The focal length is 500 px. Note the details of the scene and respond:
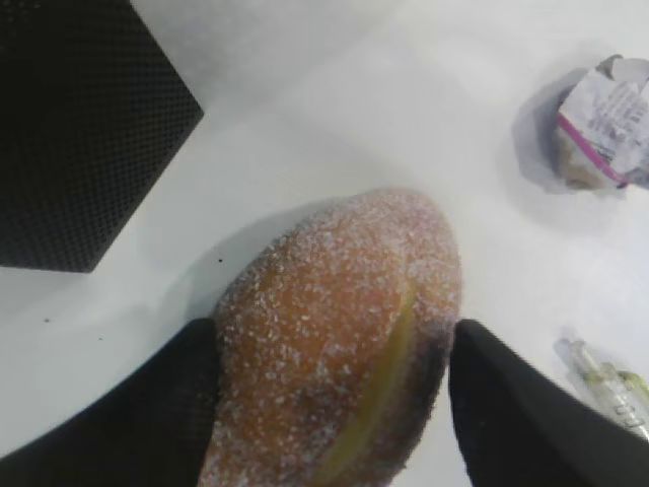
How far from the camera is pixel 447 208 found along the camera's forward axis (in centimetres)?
17.4

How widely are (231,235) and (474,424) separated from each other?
99 millimetres

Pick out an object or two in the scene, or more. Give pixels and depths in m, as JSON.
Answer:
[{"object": "black pen holder", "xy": [72, 133], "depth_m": 0.125}, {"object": "sugar-dusted bread", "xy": [335, 324], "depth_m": 0.107}]

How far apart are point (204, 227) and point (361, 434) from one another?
0.091 metres

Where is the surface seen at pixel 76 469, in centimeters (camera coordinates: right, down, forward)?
(-3.2, 3.1, 6.4)

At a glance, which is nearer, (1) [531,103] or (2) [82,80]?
(2) [82,80]

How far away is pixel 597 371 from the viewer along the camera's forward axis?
16.4 centimetres

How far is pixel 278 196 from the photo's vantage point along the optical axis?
173 mm

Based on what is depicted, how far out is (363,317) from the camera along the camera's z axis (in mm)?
109

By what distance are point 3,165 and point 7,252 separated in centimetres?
3.1

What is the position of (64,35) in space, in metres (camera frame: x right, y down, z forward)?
(-0.053, -0.039, 0.102)

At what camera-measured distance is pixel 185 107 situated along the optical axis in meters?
0.168

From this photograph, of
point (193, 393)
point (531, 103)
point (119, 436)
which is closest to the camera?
point (119, 436)

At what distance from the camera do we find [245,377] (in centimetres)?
10.6

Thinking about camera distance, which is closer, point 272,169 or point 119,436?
point 119,436

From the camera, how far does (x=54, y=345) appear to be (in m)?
0.165

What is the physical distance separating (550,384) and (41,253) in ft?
0.446

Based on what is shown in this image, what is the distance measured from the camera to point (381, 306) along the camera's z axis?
112mm
